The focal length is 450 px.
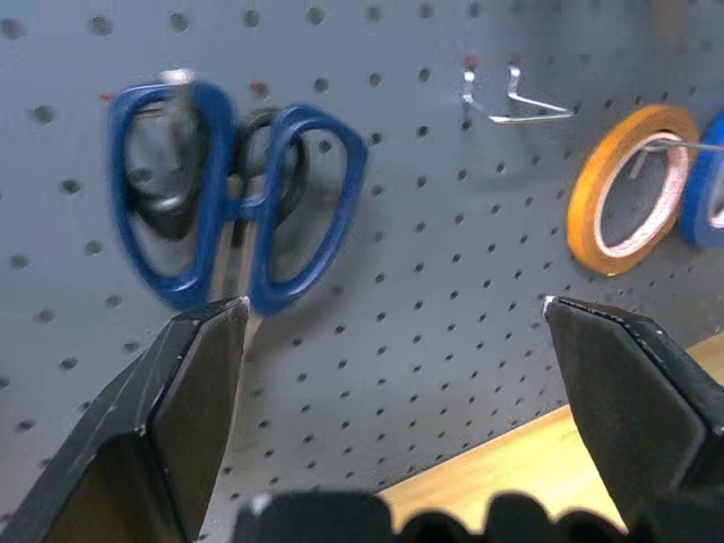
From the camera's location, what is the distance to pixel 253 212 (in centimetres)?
15.5

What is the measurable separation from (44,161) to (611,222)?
0.313m

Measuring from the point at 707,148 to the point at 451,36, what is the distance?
0.168 meters

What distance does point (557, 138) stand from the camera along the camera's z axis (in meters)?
0.245

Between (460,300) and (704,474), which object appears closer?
(704,474)

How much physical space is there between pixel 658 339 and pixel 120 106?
0.145 meters

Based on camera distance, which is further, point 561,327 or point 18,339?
point 18,339

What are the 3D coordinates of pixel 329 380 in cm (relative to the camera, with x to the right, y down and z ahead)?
(-1.9, 6.3, 26.1)

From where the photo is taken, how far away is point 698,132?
11.33 inches

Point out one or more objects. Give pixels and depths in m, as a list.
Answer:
- blue-handled scissors (232, 204): 0.153 m

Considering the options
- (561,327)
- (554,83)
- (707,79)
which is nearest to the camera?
(561,327)

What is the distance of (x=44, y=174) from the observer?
0.157m

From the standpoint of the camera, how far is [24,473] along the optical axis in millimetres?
213

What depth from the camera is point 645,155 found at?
278 mm

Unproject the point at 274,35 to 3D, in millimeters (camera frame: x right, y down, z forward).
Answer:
(-33, -90, 168)

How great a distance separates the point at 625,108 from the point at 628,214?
78 millimetres

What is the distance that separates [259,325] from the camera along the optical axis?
0.734ft

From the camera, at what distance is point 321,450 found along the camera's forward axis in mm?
288
